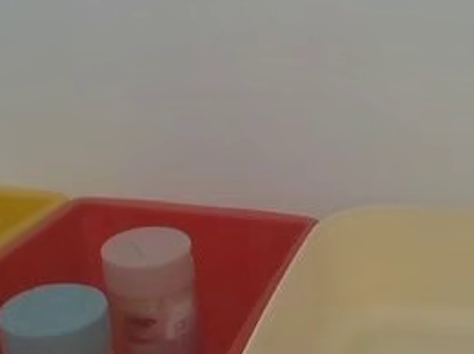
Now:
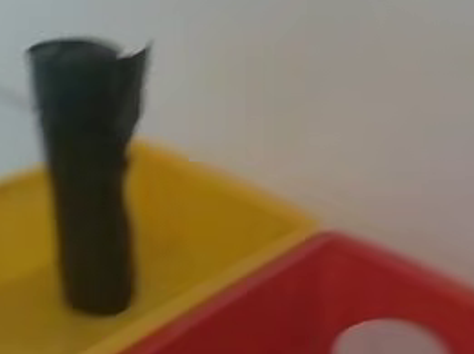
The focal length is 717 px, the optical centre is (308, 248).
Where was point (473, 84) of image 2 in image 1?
[221, 27]
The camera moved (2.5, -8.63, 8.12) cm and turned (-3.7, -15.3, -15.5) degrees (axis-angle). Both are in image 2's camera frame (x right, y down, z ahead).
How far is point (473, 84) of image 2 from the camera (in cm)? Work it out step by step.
Match in image 1: (221, 27)
Lens distortion: small
Without the rotation = (221, 27) rotated by (3.7, 15.3, 15.5) degrees = (483, -18)
Shift in y = -18 - 84 = -102 px
Pixels from centre = -18 - 248 = -266 px
Depth = (focal length * move down - pixels from centre * move ahead) / shift = (717 * (-8.63) - (-266) * 8.12) / (-102) = (-6187.71 - (-2159.92)) / (-102) = -4027.79 / (-102) = 39.5 cm
